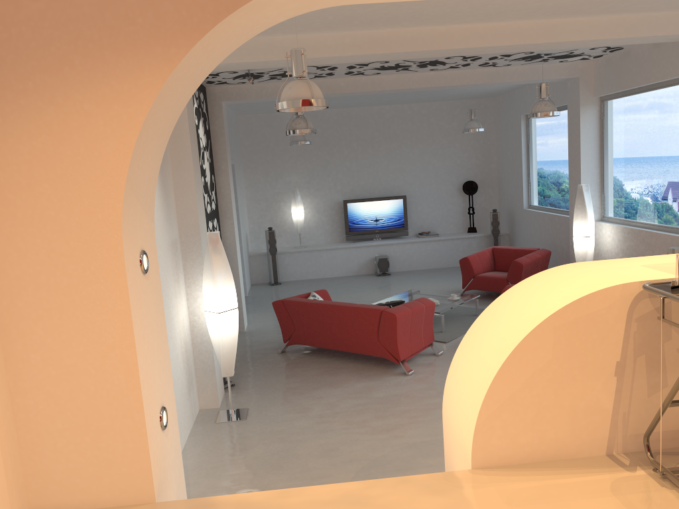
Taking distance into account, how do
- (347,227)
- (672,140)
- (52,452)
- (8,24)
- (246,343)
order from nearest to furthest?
(8,24)
(52,452)
(672,140)
(246,343)
(347,227)

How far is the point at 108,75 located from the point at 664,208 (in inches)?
278

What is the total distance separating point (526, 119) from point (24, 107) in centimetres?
1049

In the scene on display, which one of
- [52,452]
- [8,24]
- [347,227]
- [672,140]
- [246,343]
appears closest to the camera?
[8,24]

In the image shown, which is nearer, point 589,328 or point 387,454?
point 589,328

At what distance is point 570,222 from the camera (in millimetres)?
9106

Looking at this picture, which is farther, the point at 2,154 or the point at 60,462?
the point at 60,462

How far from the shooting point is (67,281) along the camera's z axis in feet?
7.32

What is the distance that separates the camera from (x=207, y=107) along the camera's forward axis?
8.15 meters

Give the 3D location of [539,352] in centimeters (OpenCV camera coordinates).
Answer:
(82, 40, 240)

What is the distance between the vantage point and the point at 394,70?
7872 mm

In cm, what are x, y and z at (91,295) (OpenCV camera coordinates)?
(-95, 16, 224)

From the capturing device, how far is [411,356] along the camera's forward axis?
6632 mm

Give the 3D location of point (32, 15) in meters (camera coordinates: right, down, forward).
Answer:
(-1.09, -0.85, 2.09)

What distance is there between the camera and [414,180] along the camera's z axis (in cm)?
1280

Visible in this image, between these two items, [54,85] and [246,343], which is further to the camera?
[246,343]

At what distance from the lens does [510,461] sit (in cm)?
246

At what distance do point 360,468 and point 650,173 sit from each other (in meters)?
5.52

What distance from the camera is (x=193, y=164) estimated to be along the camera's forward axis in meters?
5.54

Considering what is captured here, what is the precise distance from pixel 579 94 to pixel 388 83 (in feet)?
9.15

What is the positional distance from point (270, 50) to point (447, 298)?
14.9ft

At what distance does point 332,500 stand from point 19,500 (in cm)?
122

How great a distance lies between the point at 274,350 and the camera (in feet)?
25.0
